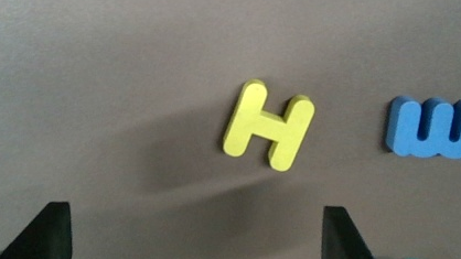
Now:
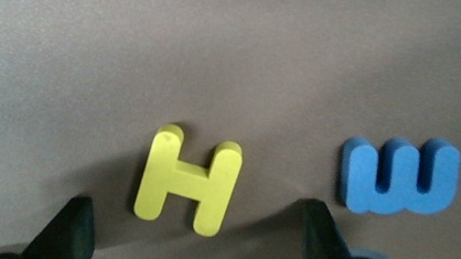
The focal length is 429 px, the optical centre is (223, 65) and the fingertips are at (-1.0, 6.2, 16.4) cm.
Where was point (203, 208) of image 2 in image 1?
[280, 147]
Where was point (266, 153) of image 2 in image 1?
[331, 105]
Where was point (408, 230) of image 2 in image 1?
[439, 172]
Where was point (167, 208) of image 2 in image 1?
[250, 147]
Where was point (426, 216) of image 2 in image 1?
[454, 160]
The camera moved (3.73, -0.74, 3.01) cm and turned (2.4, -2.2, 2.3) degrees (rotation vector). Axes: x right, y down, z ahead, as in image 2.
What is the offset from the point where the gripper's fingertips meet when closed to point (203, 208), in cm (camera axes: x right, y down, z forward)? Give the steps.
Same point in image 1: (280, 147)
Lens distortion: small
With the camera's turn undone = (280, 147) rotated by (-2.4, 2.2, -2.3) degrees = (301, 164)
Shift in x = 301 − 203 = 98 px
Pixels from centre = 301 − 223 = 78 px
Depth = (focal length × move right − pixels from centre × move ahead) ÷ shift = (429 × 3.73 − 78 × 3.01) ÷ 98 = (1600.17 − 234.78) ÷ 98 = 1365.39 ÷ 98 = 13.9 cm
Right of the camera = (x − centre x) × depth ÷ focal length = (203 − 223) × 13.9 ÷ 429 = -0.6 cm
Down from the camera = (y − centre y) × depth ÷ focal length = (208 − 65) × 13.9 ÷ 429 = 4.6 cm
From the fingertips = (right, down, depth) − fingertips = (-0.6, 4.6, 13.9) − (-1.0, 6.2, 16.4) = (0.4, -1.6, -2.5) cm
Is that point where the fingertips would close? maybe
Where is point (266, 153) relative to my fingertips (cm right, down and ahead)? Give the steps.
Same point in image 1: (331, 105)
Lens distortion: small
With the camera's turn undone = (331, 105) rotated by (-2.4, 2.2, -2.3) degrees = (351, 119)
Shift in x = 351 − 266 = 85 px
Pixels from centre = 351 − 223 = 128 px
Depth = (focal length × move right − pixels from centre × move ahead) ÷ shift = (429 × 3.73 − 128 × 3.01) ÷ 85 = (1600.17 − 385.28) ÷ 85 = 1214.89 ÷ 85 = 14.3 cm
Right of the camera = (x − centre x) × depth ÷ focal length = (266 − 223) × 14.3 ÷ 429 = 1.4 cm
Down from the camera = (y − centre y) × depth ÷ focal length = (153 − 65) × 14.3 ÷ 429 = 2.9 cm
From the fingertips = (right, down, depth) − fingertips = (1.4, 2.9, 14.3) − (-1.0, 6.2, 16.4) = (2.4, -3.3, -2.1) cm
Is that point where the fingertips would close? no
